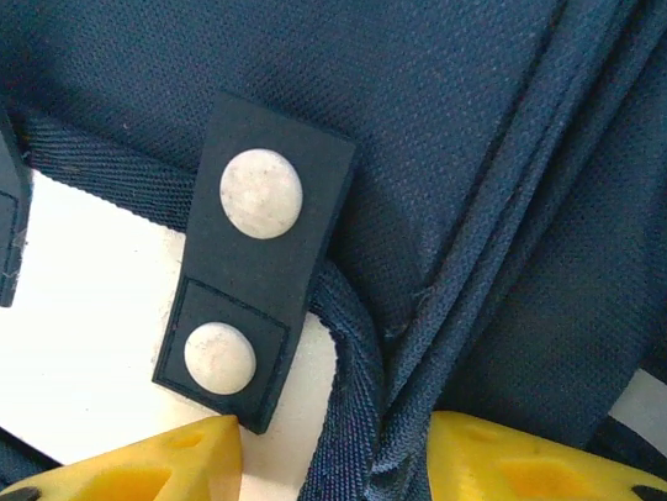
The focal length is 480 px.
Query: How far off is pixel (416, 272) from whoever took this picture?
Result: Estimated at 83 mm.
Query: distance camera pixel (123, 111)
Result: Around 96 mm.
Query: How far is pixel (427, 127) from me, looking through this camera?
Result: About 78 mm from the camera.
